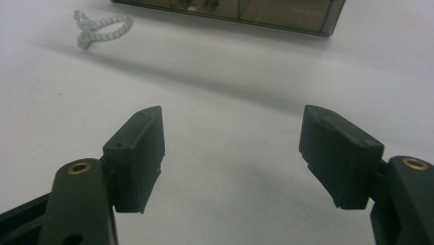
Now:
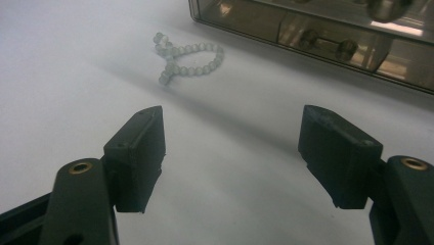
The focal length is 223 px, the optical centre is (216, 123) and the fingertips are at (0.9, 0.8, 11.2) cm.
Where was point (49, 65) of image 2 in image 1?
out of view
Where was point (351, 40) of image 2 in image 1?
out of view
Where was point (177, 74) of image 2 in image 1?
[94, 40]
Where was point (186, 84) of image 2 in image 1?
[102, 46]
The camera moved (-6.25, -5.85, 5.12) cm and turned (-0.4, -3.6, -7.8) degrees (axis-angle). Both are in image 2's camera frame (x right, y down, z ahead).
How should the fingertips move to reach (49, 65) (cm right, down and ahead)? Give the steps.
In image 1: out of view, so can't triangulate
Estimated depth ≈ 18.2 cm
Right of the camera = (x - centre x) * depth / focal length = (49 - 216) * 18.2 / 223 = -13.6 cm
Down from the camera = (y - centre y) * depth / focal length = (65 - 123) * 18.2 / 223 = -4.7 cm
From the fingertips = (right, down, depth) - fingertips = (-13.6, -4.7, 18.2) - (0.9, 0.8, 11.2) = (-14.5, -5.5, 7.0) cm
Between the fingers? no
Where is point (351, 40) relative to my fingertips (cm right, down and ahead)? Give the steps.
In image 1: out of view, so can't triangulate
Estimated depth ≈ 14.5 cm
Right of the camera ≈ 8.9 cm
Down from the camera ≈ -5.5 cm
From the fingertips = (right, down, depth) - fingertips = (8.9, -5.5, 14.5) - (0.9, 0.8, 11.2) = (8.0, -6.3, 3.3) cm
Between the fingers? no
